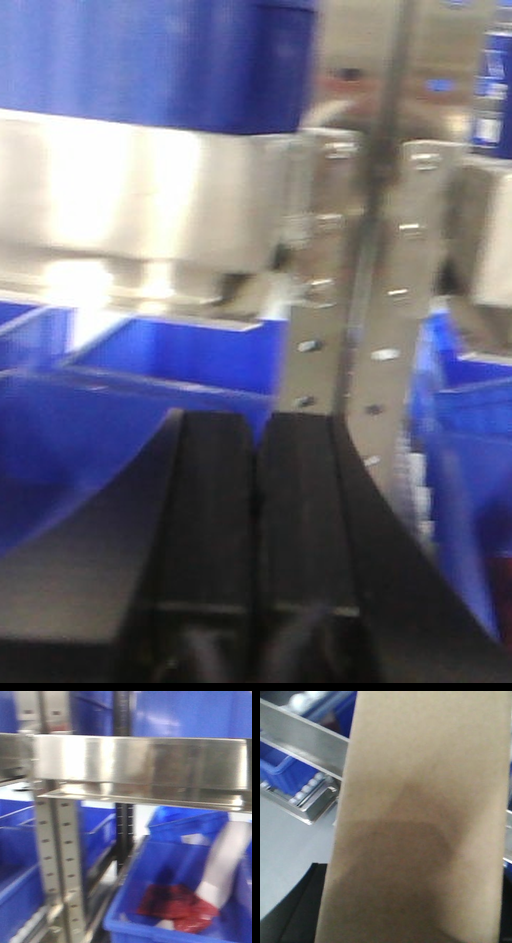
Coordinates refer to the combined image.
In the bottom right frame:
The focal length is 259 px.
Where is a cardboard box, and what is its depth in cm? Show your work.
Location: (427, 795)
Edge pixels: (338, 812), (505, 822)
Size in the image = sqrt((505 - 338)^2 + (822 - 812)^2) = 167 px
Real size ≈ 5.3 cm
Distance from the camera = focal length * real size / size in the image = 259 * 5.3 / 167 = 8.2 cm
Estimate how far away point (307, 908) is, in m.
0.078
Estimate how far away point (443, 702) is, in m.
0.088
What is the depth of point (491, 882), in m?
0.079
